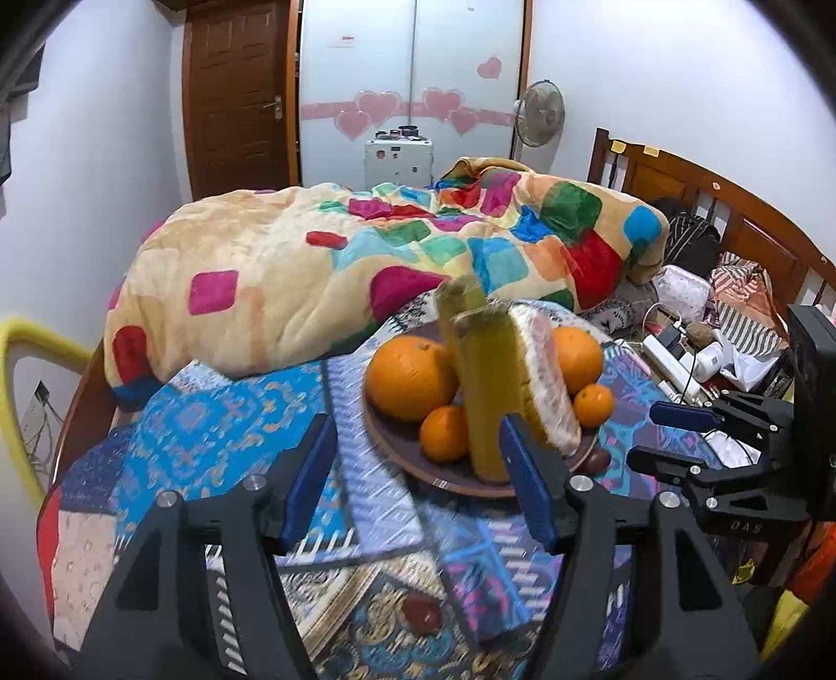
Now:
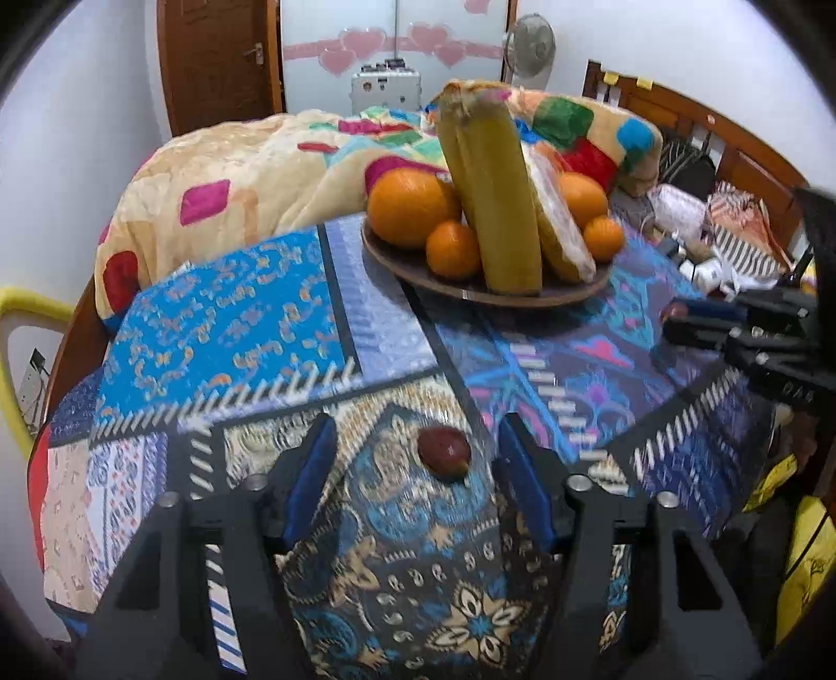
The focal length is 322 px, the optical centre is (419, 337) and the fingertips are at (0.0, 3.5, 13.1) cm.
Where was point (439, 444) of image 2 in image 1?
[418, 612]
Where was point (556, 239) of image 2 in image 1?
[542, 427]
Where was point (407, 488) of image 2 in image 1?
[393, 636]
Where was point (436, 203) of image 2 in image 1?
[430, 387]
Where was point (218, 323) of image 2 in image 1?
[230, 468]
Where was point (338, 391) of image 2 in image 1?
[339, 557]
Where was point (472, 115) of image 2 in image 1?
[467, 327]
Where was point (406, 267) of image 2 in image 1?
[401, 443]
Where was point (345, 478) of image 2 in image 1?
[346, 625]
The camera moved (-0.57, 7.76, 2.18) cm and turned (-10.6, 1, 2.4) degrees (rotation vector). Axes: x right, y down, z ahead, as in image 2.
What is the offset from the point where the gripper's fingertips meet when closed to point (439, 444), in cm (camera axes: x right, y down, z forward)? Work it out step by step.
Same point in image 1: (418, 612)
Lens distortion: too large to triangulate
Estimated depth ≈ 12.8 cm
Right of the camera ≈ 0.9 cm
Down from the camera ≈ 4.4 cm
Offset = (right, down, depth) - fingertips = (0.9, 4.4, 12.8) - (0.0, 3.5, 13.1) = (0.9, 0.9, -0.3) cm
Between the fingers? yes
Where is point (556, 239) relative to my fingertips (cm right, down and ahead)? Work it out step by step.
Same point in image 1: (542, 427)
Lens distortion: too large to triangulate
Estimated depth ≈ 17.7 cm
Right of the camera ≈ 8.3 cm
Down from the camera ≈ -5.9 cm
Offset = (right, down, depth) - fingertips = (8.3, -5.9, 17.7) - (0.0, 3.5, 13.1) = (8.3, -9.4, 4.6) cm
Between the fingers? no
